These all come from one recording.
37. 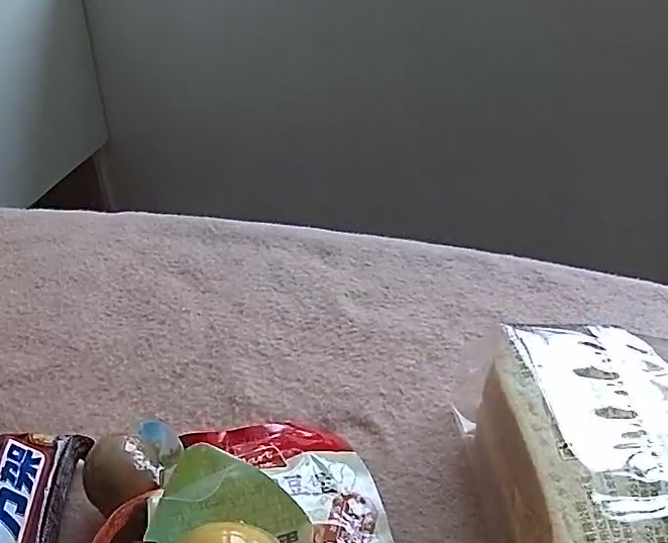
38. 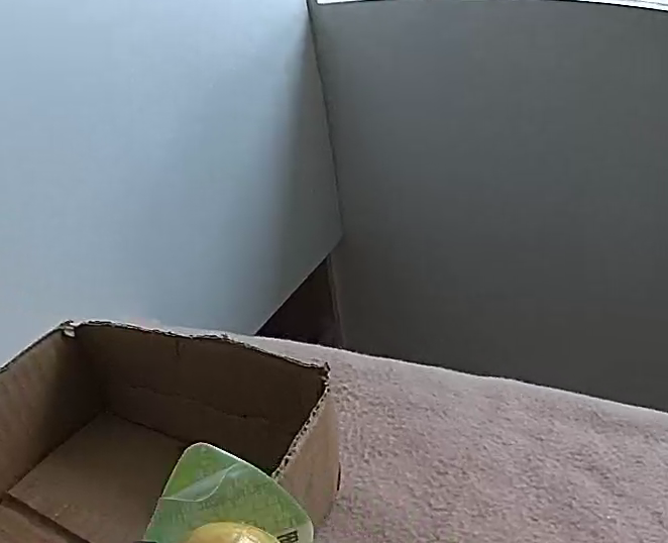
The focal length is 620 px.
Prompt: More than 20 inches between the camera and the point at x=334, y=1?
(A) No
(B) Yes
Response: B

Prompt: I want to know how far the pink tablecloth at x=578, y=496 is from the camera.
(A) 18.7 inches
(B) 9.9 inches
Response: B

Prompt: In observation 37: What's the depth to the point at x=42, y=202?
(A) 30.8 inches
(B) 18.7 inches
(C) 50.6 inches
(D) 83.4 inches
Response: A

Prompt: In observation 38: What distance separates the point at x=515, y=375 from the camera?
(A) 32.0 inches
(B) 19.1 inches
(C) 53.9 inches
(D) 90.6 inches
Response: A

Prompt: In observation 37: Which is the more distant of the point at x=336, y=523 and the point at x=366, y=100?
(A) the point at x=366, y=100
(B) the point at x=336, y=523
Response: A

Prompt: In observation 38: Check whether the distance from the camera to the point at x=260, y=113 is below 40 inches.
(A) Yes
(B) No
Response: A

